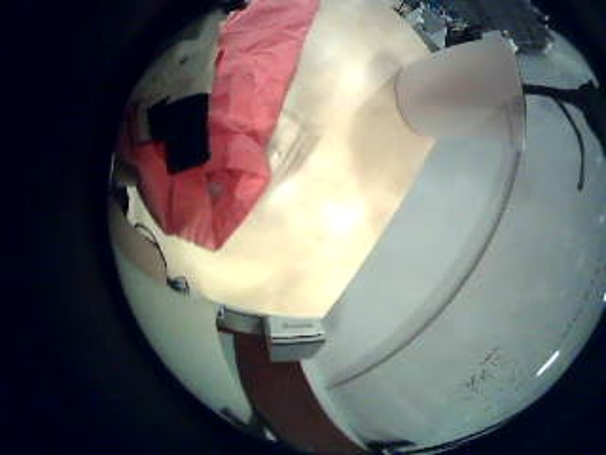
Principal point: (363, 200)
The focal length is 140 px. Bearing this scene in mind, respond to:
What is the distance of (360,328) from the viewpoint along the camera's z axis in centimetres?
67.9

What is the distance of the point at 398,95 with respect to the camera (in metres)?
0.218

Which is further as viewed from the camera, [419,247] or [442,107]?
[419,247]

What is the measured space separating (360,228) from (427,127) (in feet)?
0.768

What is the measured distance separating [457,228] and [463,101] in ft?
1.949

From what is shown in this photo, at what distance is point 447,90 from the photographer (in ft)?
0.464

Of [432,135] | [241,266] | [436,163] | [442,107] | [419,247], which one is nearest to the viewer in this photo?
[442,107]

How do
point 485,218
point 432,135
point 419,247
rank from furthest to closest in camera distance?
point 419,247 → point 485,218 → point 432,135

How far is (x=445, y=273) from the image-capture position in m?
0.536

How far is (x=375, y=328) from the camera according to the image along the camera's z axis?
2.054ft

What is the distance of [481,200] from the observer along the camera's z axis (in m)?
0.533

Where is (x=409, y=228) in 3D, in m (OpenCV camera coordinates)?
(0.250, 0.150, 0.731)

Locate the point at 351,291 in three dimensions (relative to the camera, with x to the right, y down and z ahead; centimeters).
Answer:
(-7.9, 59.5, 83.4)

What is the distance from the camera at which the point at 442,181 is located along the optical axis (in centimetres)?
69.3

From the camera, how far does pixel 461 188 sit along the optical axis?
0.617 metres

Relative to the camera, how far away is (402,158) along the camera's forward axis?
282 mm

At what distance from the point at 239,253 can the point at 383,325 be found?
796mm

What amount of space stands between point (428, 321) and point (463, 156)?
84.4 cm

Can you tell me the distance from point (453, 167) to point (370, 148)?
0.643 metres

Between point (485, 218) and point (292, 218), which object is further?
point (485, 218)

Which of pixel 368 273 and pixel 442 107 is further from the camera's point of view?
pixel 368 273

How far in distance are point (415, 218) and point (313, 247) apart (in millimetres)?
606

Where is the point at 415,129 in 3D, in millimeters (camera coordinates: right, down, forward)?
(106, -142, 259)
